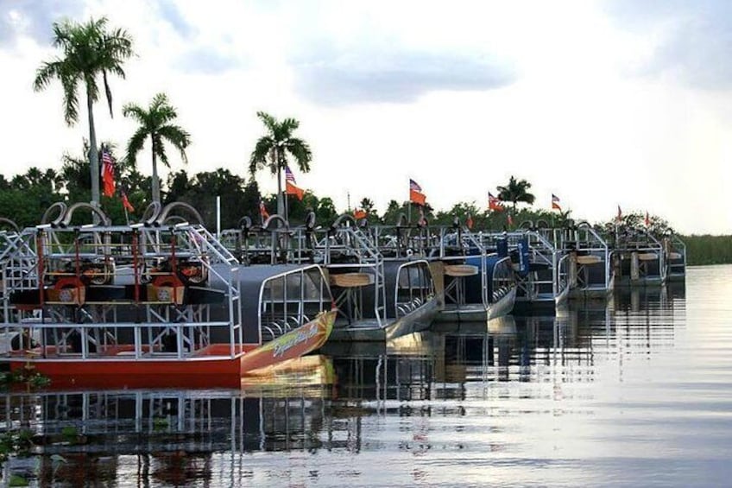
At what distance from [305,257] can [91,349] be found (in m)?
10.8

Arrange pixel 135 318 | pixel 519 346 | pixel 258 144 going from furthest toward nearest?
pixel 258 144 > pixel 519 346 > pixel 135 318

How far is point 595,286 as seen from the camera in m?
56.8

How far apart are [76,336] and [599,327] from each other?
18313mm

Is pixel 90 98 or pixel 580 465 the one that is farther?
pixel 90 98

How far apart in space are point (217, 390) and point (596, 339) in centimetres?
1463

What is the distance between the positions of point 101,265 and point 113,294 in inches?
62.8

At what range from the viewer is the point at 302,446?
15641 millimetres

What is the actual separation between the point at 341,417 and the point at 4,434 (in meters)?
4.66

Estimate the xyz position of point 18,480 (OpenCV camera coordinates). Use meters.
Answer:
(-3.63, 2.47, 13.27)

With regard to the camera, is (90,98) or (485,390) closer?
(485,390)

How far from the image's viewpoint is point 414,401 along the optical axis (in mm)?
20109

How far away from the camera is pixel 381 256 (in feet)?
110

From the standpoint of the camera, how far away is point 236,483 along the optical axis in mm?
13328

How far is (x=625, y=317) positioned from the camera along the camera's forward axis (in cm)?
4319

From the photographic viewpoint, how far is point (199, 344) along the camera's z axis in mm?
24969

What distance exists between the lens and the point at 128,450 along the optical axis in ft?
50.7

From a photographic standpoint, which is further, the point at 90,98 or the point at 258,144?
the point at 258,144

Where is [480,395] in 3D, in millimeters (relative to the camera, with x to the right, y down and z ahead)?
(1870, 2470, 20797)

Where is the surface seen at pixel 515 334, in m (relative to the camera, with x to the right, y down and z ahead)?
(4.12, 2.50, 35.03)

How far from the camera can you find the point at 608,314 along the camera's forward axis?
45031mm

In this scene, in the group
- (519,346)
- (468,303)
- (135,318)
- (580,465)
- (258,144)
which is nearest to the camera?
(580,465)

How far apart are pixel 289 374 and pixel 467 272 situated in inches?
552
